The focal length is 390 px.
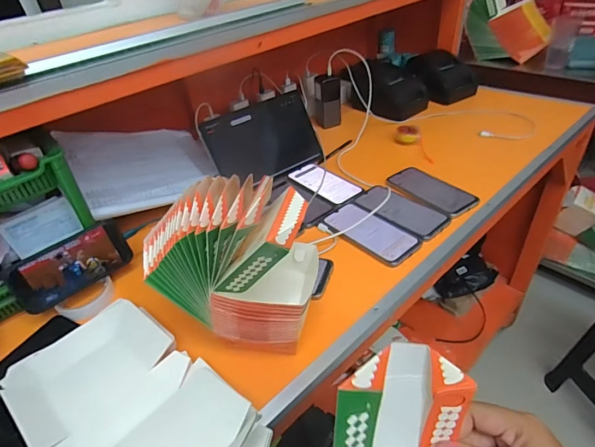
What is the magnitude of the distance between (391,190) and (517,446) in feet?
1.652

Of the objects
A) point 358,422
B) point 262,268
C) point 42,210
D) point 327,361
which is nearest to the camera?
point 358,422

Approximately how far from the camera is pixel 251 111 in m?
0.834

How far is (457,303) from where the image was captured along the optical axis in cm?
129.2

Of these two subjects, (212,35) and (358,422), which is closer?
(358,422)

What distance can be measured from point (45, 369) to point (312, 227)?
0.440m

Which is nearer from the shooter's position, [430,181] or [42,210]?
[42,210]

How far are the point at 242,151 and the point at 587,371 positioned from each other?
1155 mm

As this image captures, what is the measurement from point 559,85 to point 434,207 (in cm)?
91.8

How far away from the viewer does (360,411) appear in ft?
0.944

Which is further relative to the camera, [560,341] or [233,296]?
[560,341]

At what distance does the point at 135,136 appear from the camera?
825mm

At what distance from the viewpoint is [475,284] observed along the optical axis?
1.286m

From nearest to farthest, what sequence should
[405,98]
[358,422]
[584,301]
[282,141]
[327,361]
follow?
[358,422], [327,361], [282,141], [405,98], [584,301]

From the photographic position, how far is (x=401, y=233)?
656 mm

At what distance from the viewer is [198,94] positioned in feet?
3.161

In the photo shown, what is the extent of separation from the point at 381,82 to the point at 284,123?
320mm

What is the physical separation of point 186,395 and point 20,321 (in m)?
0.350

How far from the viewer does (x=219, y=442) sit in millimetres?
396

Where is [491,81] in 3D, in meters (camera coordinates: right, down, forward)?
(0.692, -0.507, 1.397)

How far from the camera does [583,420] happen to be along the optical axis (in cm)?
119.8

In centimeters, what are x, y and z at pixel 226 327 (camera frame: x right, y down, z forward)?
(-8.5, 12.5, 47.2)

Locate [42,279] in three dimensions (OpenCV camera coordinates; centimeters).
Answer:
(-37.3, 8.2, 57.2)
